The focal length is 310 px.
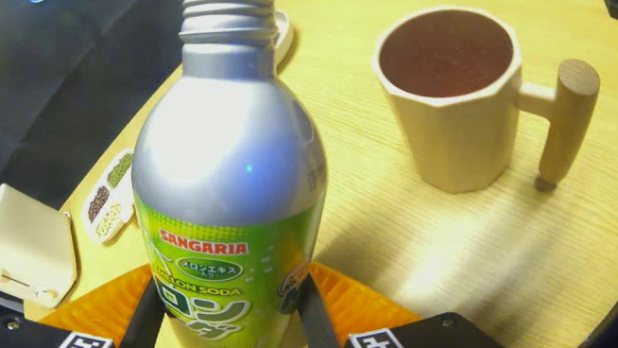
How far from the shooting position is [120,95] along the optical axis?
52.6 cm

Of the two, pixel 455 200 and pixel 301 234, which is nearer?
pixel 301 234

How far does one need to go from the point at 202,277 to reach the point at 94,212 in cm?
39.1

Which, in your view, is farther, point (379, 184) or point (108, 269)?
point (108, 269)

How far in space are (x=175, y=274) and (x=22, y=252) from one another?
0.333 metres

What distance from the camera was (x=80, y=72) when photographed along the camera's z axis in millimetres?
449

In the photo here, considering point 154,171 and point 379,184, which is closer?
point 154,171

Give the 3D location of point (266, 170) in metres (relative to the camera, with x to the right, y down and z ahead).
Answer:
(-0.011, -0.001, 0.076)

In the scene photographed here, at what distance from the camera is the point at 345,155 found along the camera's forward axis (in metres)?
0.272

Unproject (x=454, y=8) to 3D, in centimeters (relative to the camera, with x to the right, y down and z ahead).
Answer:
(9.6, -10.7, 14.6)

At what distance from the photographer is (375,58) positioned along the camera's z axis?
0.160 m

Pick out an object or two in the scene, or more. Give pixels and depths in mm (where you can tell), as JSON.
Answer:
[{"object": "wooden table", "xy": [468, 264], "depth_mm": 182}, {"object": "silver bottle", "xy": [231, 169], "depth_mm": 73}, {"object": "small white disc", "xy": [284, 35]}, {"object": "cream cup", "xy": [454, 99], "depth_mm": 127}, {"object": "small flat packet", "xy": [112, 198], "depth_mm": 365}]

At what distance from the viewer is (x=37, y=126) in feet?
1.395

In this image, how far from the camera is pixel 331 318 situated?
0.100m

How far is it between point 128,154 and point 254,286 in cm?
42.5

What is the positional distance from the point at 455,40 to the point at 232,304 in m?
0.208

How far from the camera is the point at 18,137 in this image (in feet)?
1.324

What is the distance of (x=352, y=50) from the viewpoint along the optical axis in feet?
1.115
